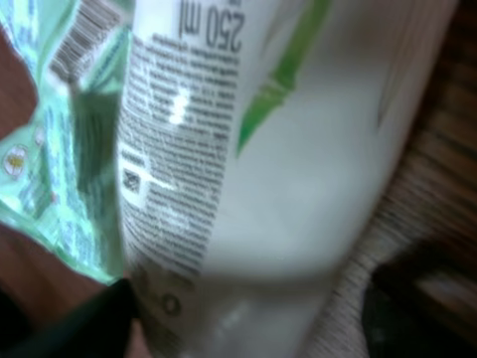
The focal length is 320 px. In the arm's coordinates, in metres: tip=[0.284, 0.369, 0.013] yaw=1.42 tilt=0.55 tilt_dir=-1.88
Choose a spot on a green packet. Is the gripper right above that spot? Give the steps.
Green packet: pixel (37, 183)
Spot straight below the gripper: (246, 296)
Error right in the image ~ -0.093 m
Error up in the image ~ 0.019 m
Image right, in the arm's axes = (cos(yaw), sin(yaw)) = (cos(1.42), sin(1.42)) = (0.150, 0.989)
Image up, in the arm's axes = (-sin(yaw), cos(yaw)) = (-0.989, 0.150)
Move = error right * image right + error up * image up = -0.093 * (0.150, 0.989) + 0.019 * (-0.989, 0.150) = (-0.033, -0.089) m
Goal = tip + move = (0.284, 0.369) + (-0.033, -0.089) = (0.251, 0.280) m
Length of the move = sqrt((-0.033)**2 + (-0.089)**2) = 0.095 m
Lined up (within 0.02 m)? 0.095 >= 0.02, so no
